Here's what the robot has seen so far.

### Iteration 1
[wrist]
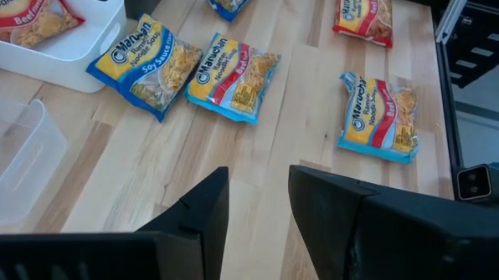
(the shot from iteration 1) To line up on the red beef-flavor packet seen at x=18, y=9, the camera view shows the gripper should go up.

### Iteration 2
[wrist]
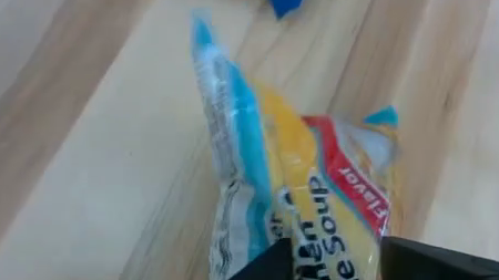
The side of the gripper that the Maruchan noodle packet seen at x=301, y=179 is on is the left.
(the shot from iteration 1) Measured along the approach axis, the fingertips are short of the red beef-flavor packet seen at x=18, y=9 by 308 mm.

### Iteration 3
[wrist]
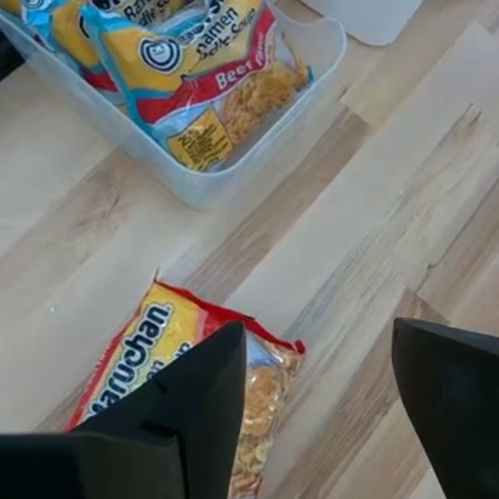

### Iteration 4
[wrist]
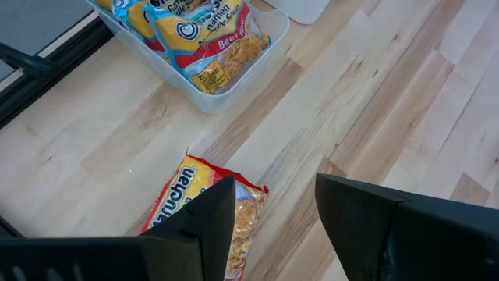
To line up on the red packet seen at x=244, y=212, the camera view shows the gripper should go down.
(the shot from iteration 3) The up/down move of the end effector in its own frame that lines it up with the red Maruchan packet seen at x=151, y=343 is 85 mm down.
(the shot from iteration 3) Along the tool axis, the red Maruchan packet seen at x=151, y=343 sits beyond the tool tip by 147 mm.
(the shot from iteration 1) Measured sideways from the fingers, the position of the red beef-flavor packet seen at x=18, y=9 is 309 mm left.
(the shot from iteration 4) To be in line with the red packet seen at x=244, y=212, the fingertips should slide 18 mm left.
